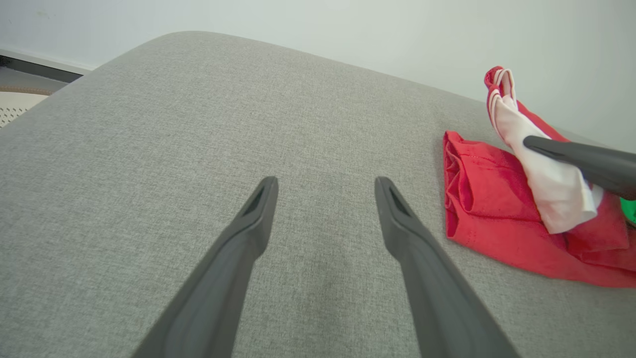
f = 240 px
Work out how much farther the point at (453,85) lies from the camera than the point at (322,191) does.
14.3 inches

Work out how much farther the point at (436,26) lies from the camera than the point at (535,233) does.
11.1 inches

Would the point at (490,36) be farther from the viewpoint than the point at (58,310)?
Yes

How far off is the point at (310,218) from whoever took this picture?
6.6 inches

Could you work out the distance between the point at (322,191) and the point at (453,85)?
20.4 inches

